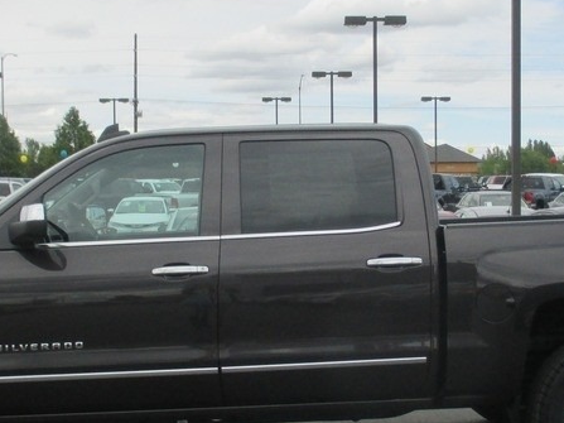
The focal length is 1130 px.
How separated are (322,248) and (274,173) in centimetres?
49

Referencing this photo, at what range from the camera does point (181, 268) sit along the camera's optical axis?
18.8 ft

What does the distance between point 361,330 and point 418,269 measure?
43 centimetres

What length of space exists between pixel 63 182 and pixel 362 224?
1577 millimetres

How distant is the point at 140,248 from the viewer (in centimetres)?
580

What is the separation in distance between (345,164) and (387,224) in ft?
1.32

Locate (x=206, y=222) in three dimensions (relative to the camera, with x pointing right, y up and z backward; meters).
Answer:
(-0.39, -0.06, -5.86)

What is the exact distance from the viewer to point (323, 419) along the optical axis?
591 cm

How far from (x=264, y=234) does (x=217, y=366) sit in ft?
2.36

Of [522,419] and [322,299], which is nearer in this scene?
[322,299]

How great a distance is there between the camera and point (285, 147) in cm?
608

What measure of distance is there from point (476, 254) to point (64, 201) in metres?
2.17

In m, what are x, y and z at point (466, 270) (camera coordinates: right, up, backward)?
(0.96, -0.31, -5.89)

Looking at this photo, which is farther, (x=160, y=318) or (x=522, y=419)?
(x=522, y=419)

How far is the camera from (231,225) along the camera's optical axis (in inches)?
231

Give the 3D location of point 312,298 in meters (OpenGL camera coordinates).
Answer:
(0.15, -0.44, -5.76)

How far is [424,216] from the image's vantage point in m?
5.96

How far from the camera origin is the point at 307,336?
18.9ft

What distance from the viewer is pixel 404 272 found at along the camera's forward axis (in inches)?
229

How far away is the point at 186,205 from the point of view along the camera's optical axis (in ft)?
19.5
